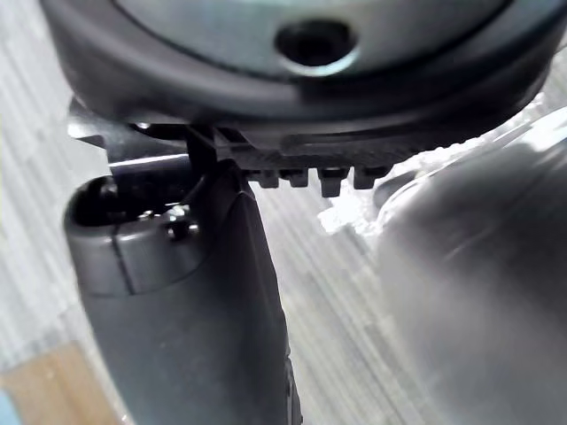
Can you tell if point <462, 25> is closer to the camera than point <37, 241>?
Yes.
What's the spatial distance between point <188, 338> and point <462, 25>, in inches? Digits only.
2.8
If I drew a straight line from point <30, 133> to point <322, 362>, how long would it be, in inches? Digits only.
44.2
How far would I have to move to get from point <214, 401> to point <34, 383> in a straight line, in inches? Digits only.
44.9
